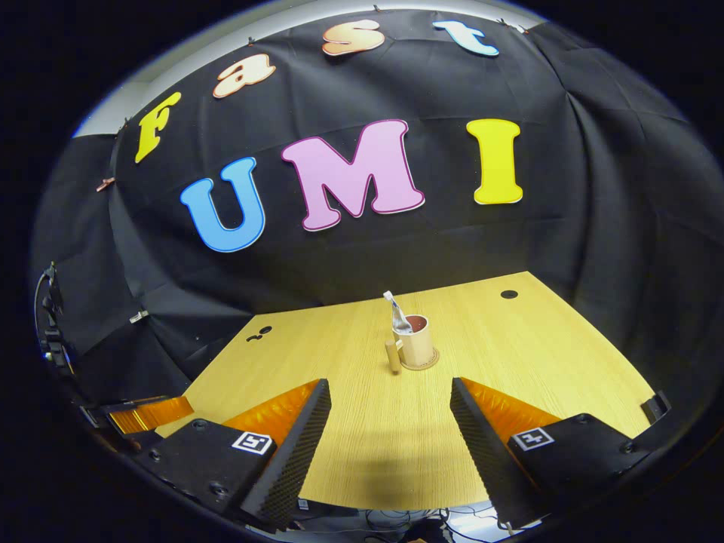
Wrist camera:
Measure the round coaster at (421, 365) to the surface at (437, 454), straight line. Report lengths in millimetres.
241
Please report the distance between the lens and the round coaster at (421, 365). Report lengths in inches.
18.9
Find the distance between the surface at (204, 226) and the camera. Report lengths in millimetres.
713
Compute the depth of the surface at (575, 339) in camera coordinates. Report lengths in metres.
0.362
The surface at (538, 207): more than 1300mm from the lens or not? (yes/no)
no
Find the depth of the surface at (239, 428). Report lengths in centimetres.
7.7
